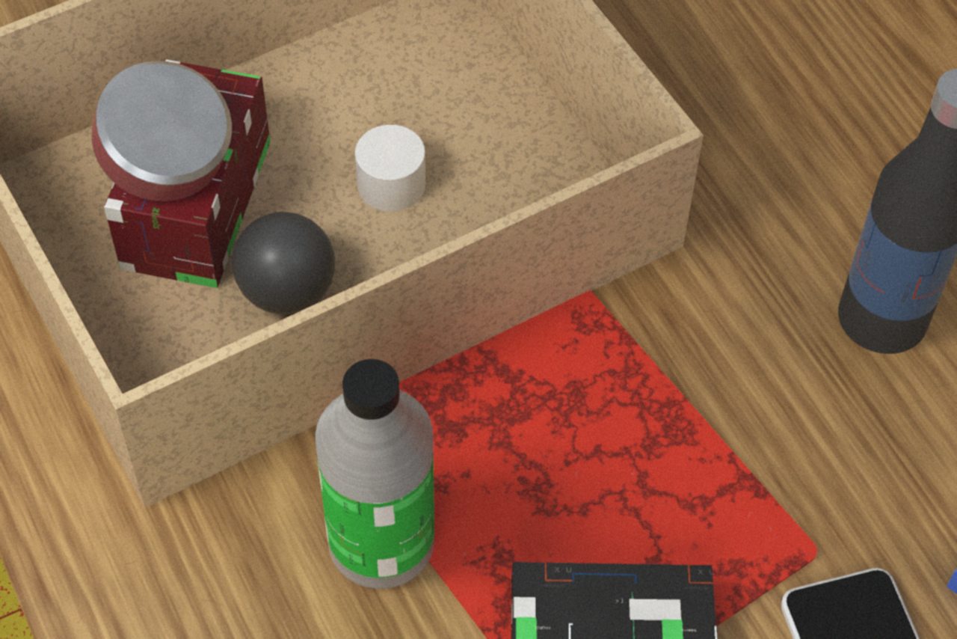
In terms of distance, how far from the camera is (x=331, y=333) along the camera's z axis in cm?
110.2

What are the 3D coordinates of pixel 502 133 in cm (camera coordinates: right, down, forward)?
(1.7, -13.1, 130.5)

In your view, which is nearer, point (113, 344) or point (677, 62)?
point (113, 344)

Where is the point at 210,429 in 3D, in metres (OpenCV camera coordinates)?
(-0.161, 0.066, 1.113)

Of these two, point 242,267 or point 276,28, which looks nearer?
point 242,267

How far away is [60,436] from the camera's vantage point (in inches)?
46.04

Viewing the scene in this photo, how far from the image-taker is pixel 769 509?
1144 millimetres

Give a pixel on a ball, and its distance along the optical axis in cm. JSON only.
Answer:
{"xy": [283, 263], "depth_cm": 116.8}

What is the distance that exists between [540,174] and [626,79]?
111 mm

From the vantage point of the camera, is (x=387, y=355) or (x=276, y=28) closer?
(x=387, y=355)

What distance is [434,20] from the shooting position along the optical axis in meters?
1.362

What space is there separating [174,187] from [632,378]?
0.317m

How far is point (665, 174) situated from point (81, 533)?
1.399ft

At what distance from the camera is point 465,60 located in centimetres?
134.1

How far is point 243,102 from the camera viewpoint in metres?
1.225

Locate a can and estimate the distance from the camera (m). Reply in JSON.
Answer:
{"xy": [161, 131], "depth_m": 1.153}

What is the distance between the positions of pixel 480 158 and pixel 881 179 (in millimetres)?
303

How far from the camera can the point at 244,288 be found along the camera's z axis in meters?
1.184

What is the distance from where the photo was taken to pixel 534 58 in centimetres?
133.0
